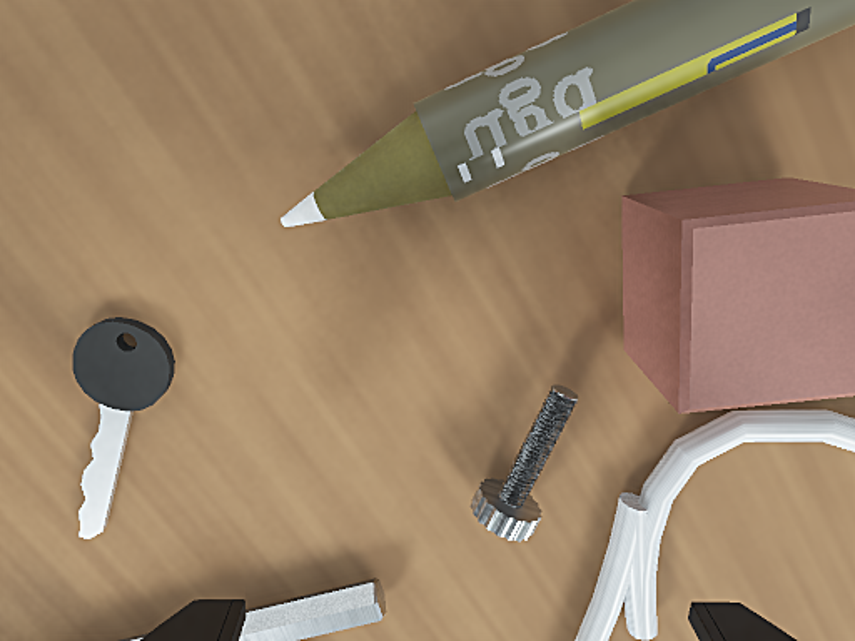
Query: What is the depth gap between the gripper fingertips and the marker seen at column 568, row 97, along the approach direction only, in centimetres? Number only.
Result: 1
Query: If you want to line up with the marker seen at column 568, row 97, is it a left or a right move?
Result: right
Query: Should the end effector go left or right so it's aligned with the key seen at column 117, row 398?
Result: left
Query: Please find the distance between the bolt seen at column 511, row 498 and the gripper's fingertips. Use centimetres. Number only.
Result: 2
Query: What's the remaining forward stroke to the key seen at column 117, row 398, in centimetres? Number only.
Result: 2
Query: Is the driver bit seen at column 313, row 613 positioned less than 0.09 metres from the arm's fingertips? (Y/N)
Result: Y
